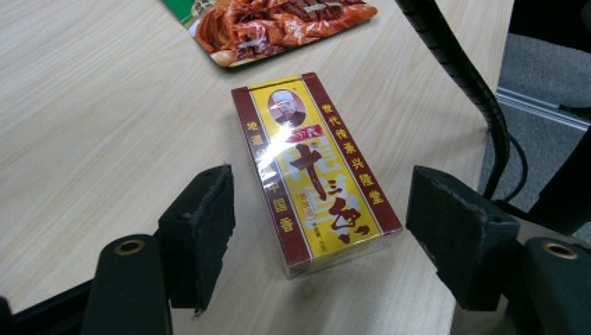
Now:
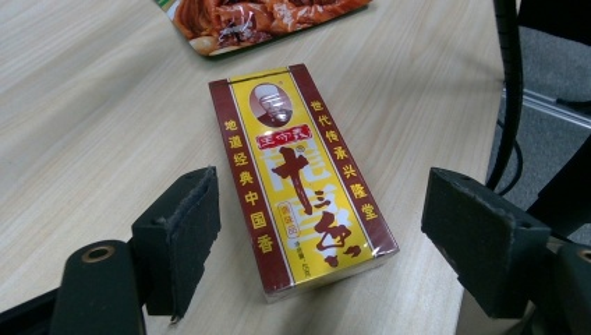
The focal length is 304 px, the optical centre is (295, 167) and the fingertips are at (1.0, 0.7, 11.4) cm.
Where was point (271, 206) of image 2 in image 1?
[291, 193]
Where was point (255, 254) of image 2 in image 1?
[278, 234]
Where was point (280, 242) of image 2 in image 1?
[300, 223]
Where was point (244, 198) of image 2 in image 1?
[267, 187]
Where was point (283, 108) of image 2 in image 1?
[298, 110]
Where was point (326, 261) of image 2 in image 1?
[340, 239]
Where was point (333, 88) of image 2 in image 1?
[341, 93]
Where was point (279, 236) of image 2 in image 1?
[298, 218]
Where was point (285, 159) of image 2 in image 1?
[301, 154]
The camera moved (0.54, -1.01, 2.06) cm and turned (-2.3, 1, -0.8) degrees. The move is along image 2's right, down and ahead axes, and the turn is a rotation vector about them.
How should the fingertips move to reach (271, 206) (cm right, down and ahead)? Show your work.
In image 1: (291, 193)
Lens distortion: small
With the camera's turn undone = (291, 193) rotated by (2.3, -1, 0.8) degrees = (285, 181)
Disparity in y = 181 - 206 = -25 px
Pixels from centre = 181 - 167 = 14 px
Depth = (focal length × move down - pixels from centre × move ahead) / disparity = (304 × (-1.01) - 14 × 2.06) / (-25) = (-307.04 - 28.84) / (-25) = -335.88 / (-25) = 13.4 cm
Right of the camera = (x - centre x) × depth / focal length = (271 - 295) × 13.4 / 304 = -1.1 cm
Down from the camera = (y - centre y) × depth / focal length = (206 - 167) × 13.4 / 304 = 1.7 cm
From the fingertips = (right, down, depth) - fingertips = (-1.1, 1.7, 13.4) - (1.0, 0.7, 11.4) = (-2.1, 1.0, 2.0) cm
Would the fingertips close on that exact spot? no
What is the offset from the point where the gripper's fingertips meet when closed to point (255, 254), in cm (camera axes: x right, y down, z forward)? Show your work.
In image 1: (278, 234)
Lens distortion: small
With the camera's turn undone = (278, 234) rotated by (2.3, -1, 0.8) degrees = (272, 221)
Disparity in y = 221 - 254 = -33 px
Pixels from centre = 221 - 167 = 54 px
Depth = (focal length × move down - pixels from centre × move ahead) / disparity = (304 × (-1.01) - 54 × 2.06) / (-33) = (-307.04 - 111.24) / (-33) = -418.28 / (-33) = 12.7 cm
Right of the camera = (x - centre x) × depth / focal length = (255 - 295) × 12.7 / 304 = -1.7 cm
Down from the camera = (y - centre y) × depth / focal length = (254 - 167) × 12.7 / 304 = 3.6 cm
From the fingertips = (right, down, depth) - fingertips = (-1.7, 3.6, 12.7) - (1.0, 0.7, 11.4) = (-2.7, 2.9, 1.3) cm
Would the fingertips close on that exact spot? no
